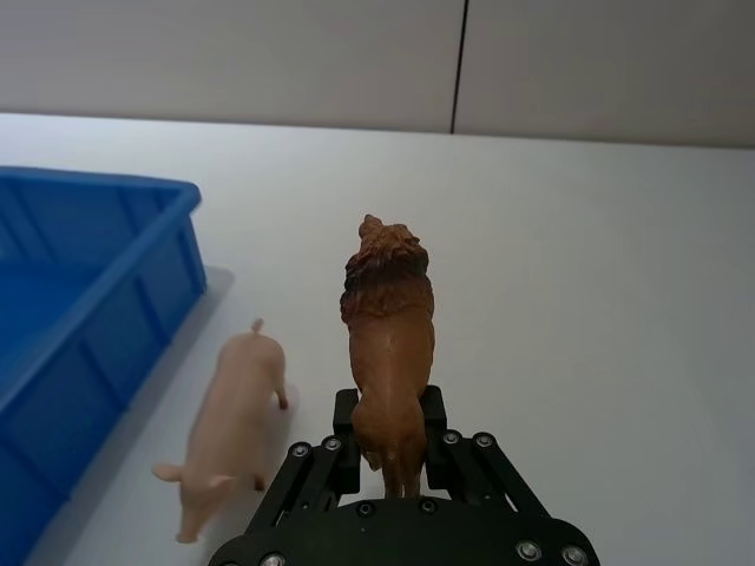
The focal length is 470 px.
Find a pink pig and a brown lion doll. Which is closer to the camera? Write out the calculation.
Pink pig: pixel (227, 439), depth ≈ 18.1 cm
Brown lion doll: pixel (386, 301), depth ≈ 15.3 cm
Compare the depths: 15.3 < 18.1
Closer: brown lion doll
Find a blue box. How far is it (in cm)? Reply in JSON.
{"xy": [83, 235], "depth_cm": 31.2}
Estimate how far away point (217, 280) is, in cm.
32.6
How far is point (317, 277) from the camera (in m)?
0.331
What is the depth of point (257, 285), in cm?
32.3
